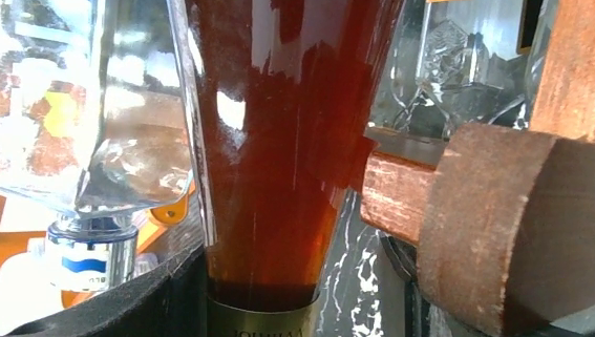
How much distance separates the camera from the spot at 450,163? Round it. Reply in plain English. The camera is separated from the spot at 450,163 by 3 inches.
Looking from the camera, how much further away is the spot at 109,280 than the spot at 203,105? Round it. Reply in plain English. The spot at 109,280 is farther from the camera than the spot at 203,105 by 3 inches.
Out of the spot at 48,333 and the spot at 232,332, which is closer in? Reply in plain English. Between the spot at 232,332 and the spot at 48,333, the nearer to the camera turns out to be the spot at 48,333.
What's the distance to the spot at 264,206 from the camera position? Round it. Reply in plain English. The range from the camera to the spot at 264,206 is 4 inches.
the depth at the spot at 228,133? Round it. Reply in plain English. The spot at 228,133 has a depth from the camera of 4 inches.
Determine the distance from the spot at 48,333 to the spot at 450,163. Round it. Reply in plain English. The spot at 450,163 lies at a distance from the spot at 48,333 of about 3 inches.
